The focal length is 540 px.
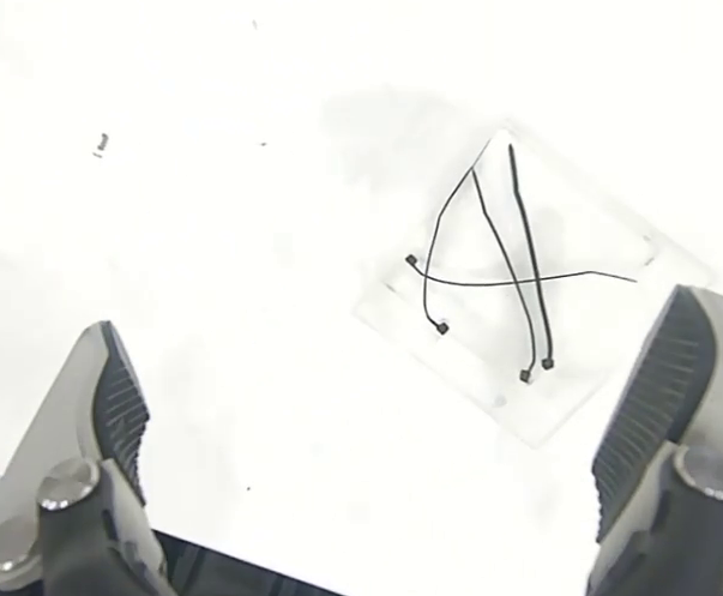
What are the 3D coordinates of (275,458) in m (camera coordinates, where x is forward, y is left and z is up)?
(0.284, 0.045, -0.084)

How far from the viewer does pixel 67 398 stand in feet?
0.329

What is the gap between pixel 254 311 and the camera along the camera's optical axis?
10.20 inches

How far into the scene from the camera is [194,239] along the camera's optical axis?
25.3cm

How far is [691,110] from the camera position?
197 mm

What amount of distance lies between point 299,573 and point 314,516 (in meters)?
0.044

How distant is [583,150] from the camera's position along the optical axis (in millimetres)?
209

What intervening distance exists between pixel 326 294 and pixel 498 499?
134mm

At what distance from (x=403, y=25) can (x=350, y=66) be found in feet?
0.085

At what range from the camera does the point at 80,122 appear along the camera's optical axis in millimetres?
246

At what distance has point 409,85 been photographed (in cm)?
21.4

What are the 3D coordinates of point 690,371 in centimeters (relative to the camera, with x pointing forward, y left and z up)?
(8.9, -5.6, -1.2)

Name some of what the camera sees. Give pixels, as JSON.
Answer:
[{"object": "clear tray", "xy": [607, 223]}]

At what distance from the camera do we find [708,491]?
0.074 meters

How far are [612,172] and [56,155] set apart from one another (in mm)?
248

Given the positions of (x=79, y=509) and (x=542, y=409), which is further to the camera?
(x=542, y=409)

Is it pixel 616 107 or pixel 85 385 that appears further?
pixel 616 107

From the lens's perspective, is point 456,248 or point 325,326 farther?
point 325,326
